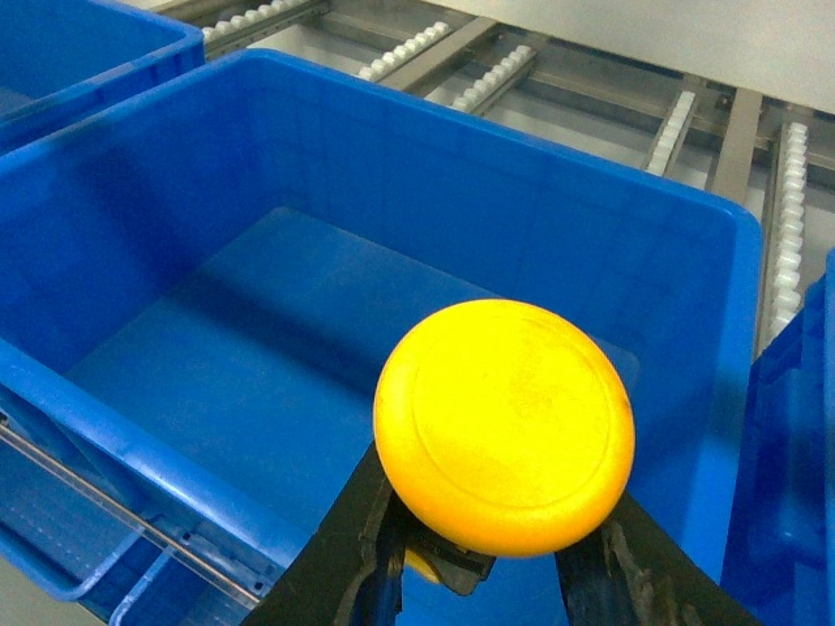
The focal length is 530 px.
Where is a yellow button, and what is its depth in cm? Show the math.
Pixel: (505, 431)
Edges: (375, 428), (633, 428)
Size in pixels = 633 − 375 = 258 px
True size ≈ 3.6 cm
Depth = focal length × true size ÷ size in pixels = 530 × 3.6 ÷ 258 = 7.4 cm
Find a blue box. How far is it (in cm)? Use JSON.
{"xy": [780, 541], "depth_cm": 22.0}
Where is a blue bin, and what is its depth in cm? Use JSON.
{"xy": [225, 247], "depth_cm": 50.6}
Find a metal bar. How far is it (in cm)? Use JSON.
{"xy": [412, 77], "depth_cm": 76.9}
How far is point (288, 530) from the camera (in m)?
0.18
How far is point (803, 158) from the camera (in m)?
0.74
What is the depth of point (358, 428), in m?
0.40
